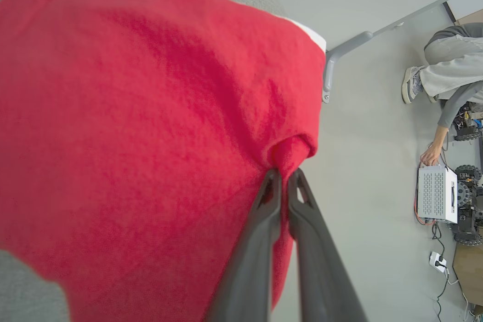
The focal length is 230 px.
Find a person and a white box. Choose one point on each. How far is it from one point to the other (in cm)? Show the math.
Person: at (477, 69), depth ≈ 124.2 cm
White box: at (436, 193), depth ≈ 138.3 cm
Difference across the image ≈ 74.1 cm
Depth difference = 138.3 − 124.2 = 14.1 cm
Distance = √(difference across the image² + depth difference²) = √(74.1² + 14.1²) = 75.4 cm
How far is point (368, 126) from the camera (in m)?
1.22
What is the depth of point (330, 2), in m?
0.65
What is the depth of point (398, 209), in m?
1.33
